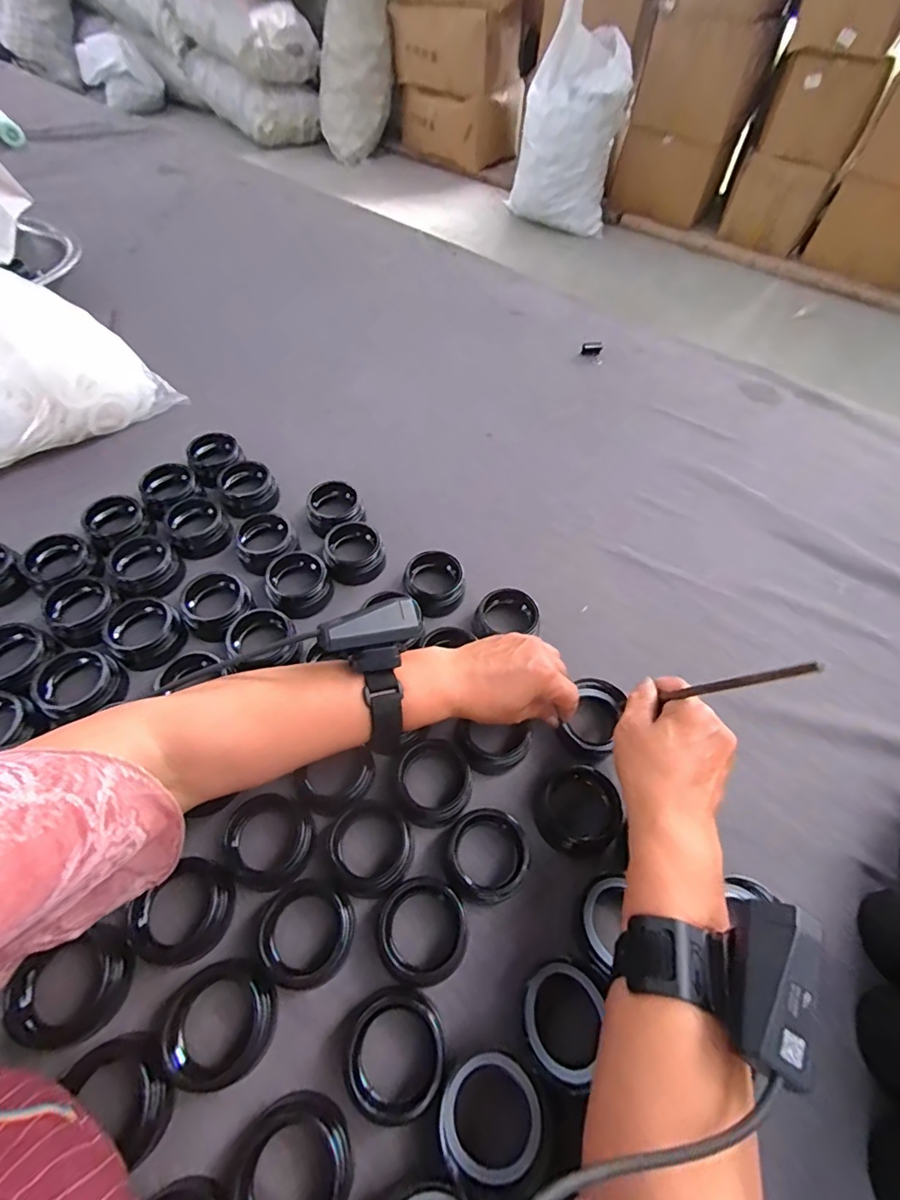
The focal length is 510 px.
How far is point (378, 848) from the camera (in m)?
0.39
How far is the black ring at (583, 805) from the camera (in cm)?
42.3
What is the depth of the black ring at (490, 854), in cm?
40.1
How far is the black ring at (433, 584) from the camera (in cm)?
54.1
